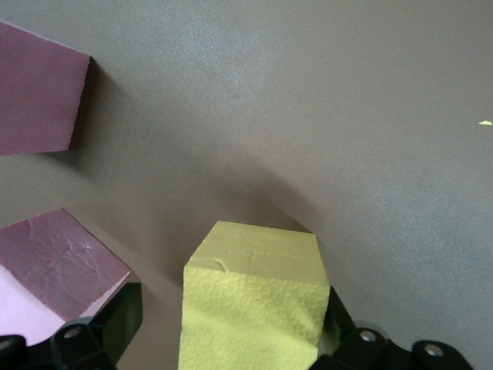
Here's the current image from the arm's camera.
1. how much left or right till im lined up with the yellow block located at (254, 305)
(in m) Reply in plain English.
Laterally, the yellow block located at (254, 305) lies away from the gripper tips by 0.013 m right.
